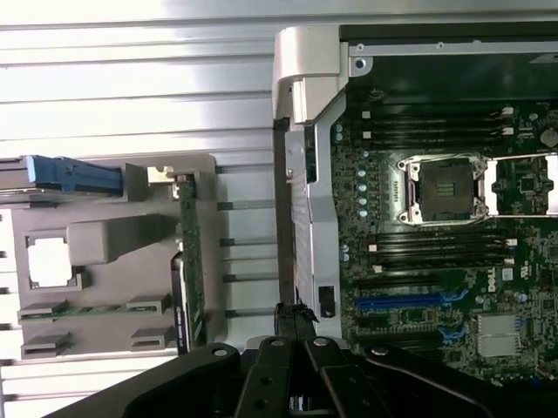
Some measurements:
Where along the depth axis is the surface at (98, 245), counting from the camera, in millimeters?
About 227 mm.
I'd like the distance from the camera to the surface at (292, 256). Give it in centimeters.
Close to 36.2 cm.
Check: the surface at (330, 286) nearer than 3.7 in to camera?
no
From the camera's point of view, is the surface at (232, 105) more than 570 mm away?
no
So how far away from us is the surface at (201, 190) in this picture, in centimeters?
Estimated at 34.1 cm.
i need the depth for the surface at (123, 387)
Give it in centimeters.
About 8.1 cm.
